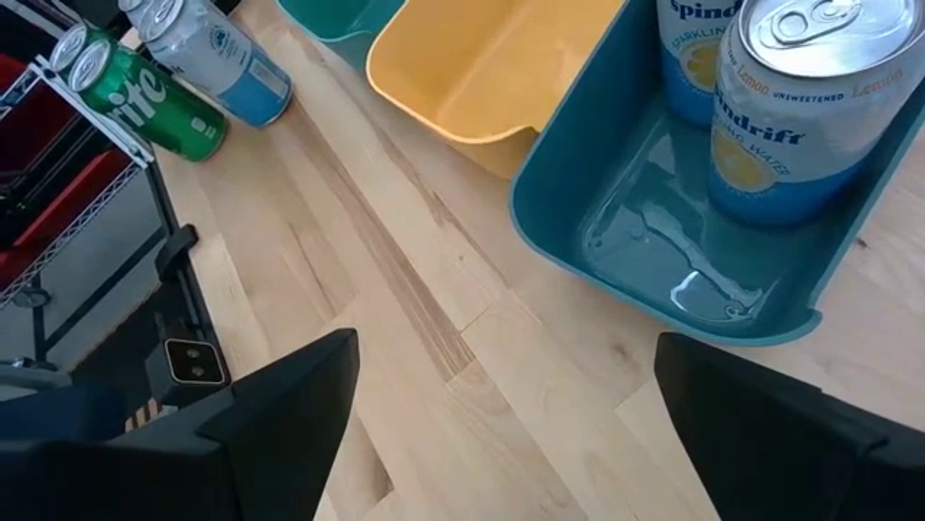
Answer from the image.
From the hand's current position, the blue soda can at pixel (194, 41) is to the left.
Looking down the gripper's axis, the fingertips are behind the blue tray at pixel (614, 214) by nineteen centimetres.
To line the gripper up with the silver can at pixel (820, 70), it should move eleven centimetres right and six centimetres up.
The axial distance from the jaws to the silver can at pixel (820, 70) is seven centimetres.
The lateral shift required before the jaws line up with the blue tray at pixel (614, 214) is eight centimetres right.
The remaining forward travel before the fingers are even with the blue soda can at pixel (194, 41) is thirty-two centimetres.
